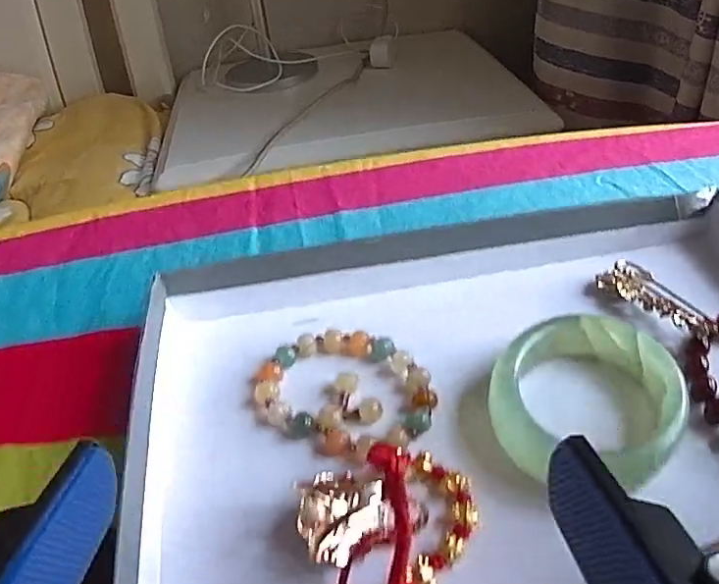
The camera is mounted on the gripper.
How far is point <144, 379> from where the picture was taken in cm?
21.7
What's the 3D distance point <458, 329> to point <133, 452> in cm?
14.2
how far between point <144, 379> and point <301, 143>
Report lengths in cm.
54.9
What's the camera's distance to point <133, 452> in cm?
19.0
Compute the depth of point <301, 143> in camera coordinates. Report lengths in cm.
72.2
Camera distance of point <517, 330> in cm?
25.5
